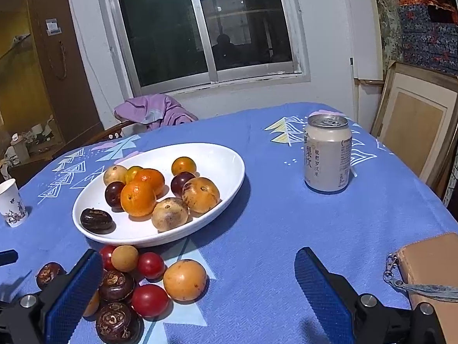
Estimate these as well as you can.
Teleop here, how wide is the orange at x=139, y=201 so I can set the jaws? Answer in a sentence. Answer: The width of the orange at x=139, y=201 is 4.6 centimeters.
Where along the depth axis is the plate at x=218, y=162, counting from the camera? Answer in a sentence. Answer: The range from the camera to the plate at x=218, y=162 is 37.9 centimeters.
